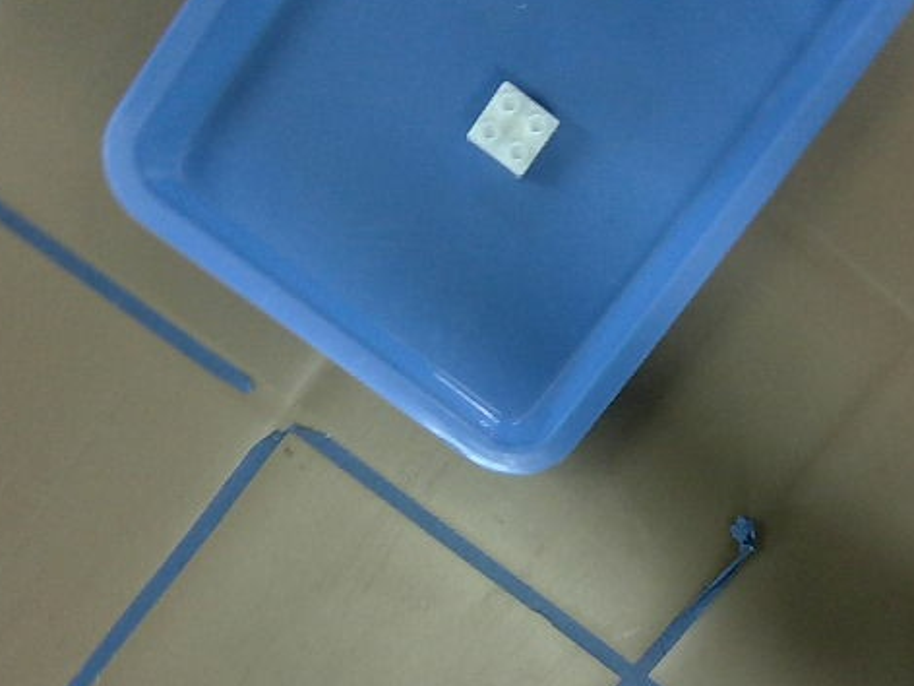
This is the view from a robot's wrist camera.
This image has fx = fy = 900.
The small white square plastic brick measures 3.2 centimetres across.
